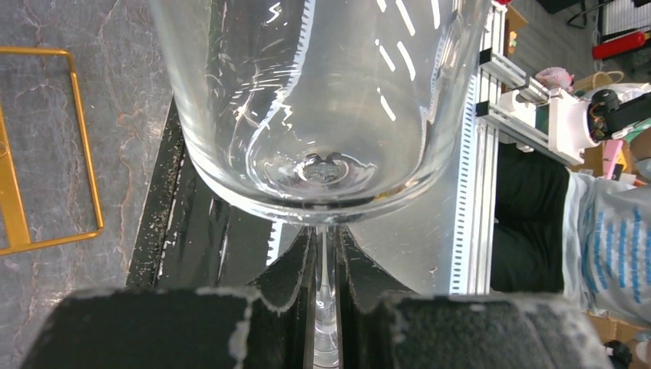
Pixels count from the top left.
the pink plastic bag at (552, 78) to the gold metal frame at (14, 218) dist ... 307 centimeters
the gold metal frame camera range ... 24 centimeters
